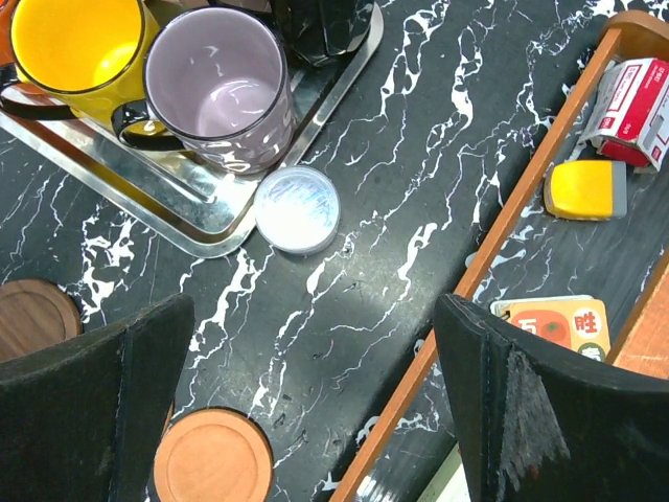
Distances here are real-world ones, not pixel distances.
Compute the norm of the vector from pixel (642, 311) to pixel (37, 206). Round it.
Straight line: 42 centimeters.
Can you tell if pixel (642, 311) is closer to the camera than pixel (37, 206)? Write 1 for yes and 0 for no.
1
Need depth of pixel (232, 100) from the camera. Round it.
33 centimeters.
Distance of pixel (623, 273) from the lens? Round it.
About 32 centimeters from the camera.
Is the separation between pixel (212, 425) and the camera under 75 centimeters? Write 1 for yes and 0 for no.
1
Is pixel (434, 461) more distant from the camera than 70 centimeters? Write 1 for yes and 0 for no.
0
